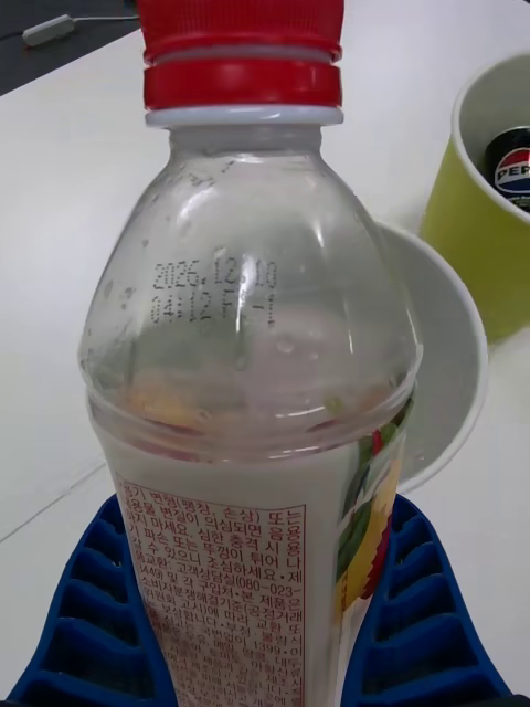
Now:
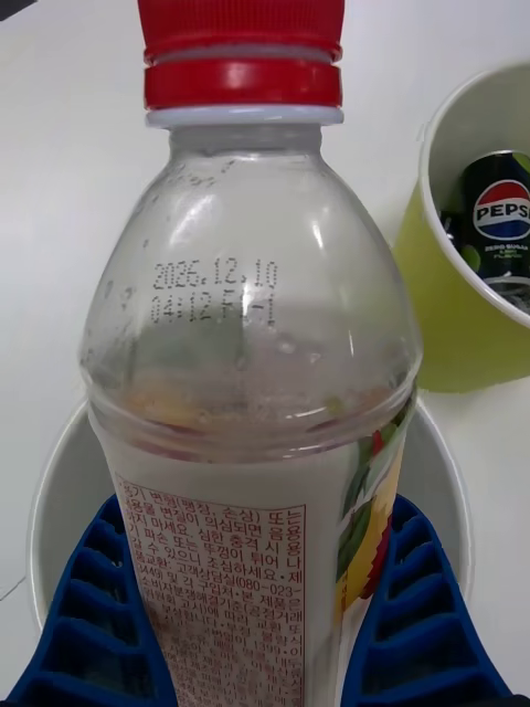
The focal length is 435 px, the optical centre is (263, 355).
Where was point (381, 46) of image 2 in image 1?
[420, 67]
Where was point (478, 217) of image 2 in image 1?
[498, 177]
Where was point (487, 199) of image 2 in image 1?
[506, 163]
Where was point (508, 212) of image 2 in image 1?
[523, 172]
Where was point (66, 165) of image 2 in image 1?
[155, 147]
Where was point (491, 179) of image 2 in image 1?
[510, 148]
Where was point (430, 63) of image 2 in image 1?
[462, 81]
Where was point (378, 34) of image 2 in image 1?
[418, 58]
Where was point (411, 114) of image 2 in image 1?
[444, 119]
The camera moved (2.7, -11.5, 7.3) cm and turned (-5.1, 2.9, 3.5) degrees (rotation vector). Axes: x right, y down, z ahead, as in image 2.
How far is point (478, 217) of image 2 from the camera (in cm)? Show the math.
Match in image 1: (498, 177)
Lens distortion: small
With the camera's turn undone = (498, 177) rotated by (5.1, -2.9, -3.5) degrees = (467, 121)
Shift in y = 121 - 217 = -96 px
Pixels from centre = 121 - 355 = -234 px
Depth = (focal length * move down - pixels from centre * move ahead) / shift = (435 * (-11.5) - (-234) * 7.3) / (-96) = (-5002.5 - (-1708.2)) / (-96) = -3294.3 / (-96) = 34.3 cm
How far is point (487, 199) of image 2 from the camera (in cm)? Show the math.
Match in image 1: (506, 163)
Lens distortion: small
With the camera's turn undone = (506, 163) rotated by (5.1, -2.9, -3.5) degrees = (475, 106)
Shift in y = 106 - 199 = -93 px
Pixels from centre = 106 - 355 = -249 px
Depth = (focal length * move down - pixels from centre * move ahead) / shift = (435 * (-11.5) - (-249) * 7.3) / (-93) = (-5002.5 - (-1817.7)) / (-93) = -3184.8 / (-93) = 34.2 cm
